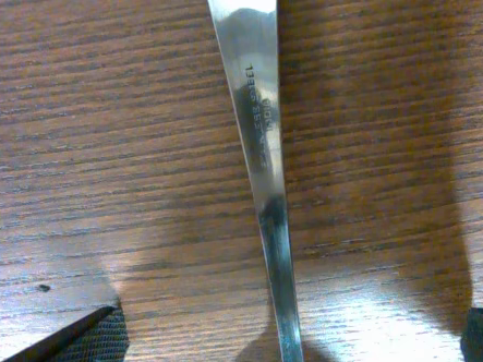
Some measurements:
Operator: how much do i slide the jaws over and up or down so they're lined up on the spoon
Answer in a sentence.
Robot: The sideways and vertical offset from the gripper's axis to the spoon is 1.0 cm left and 7.5 cm up.
Operator: Estimate how much forward motion is left before the fingertips draw level with the spoon. Answer in a sentence.
Robot: Moving straight along its axis, the tool tip reaches the level of the spoon after 1.6 cm.
